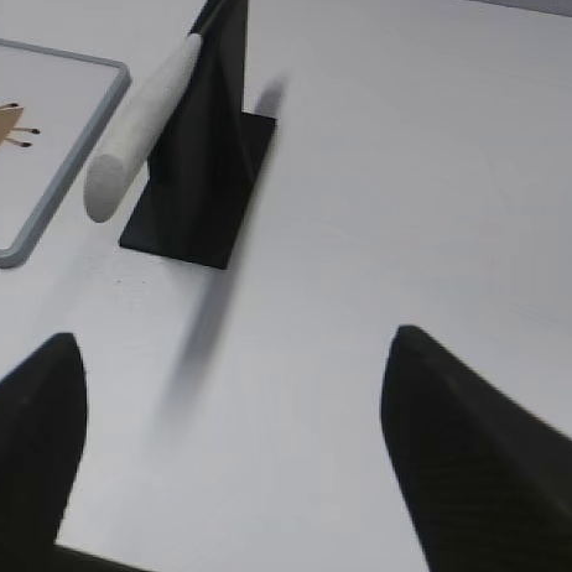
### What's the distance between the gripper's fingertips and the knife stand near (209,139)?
Looks like 296 millimeters.

